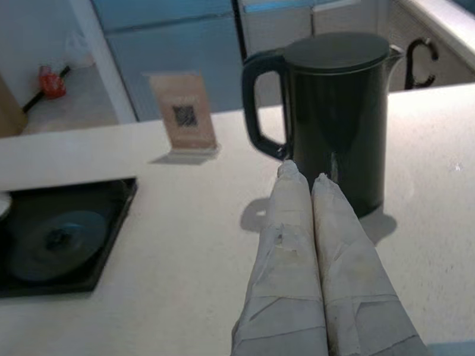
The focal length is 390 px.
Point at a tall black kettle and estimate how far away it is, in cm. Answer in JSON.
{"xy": [337, 119], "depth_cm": 45.5}
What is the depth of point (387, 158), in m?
0.655
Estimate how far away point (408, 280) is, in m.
0.463
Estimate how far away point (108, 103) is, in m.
3.144
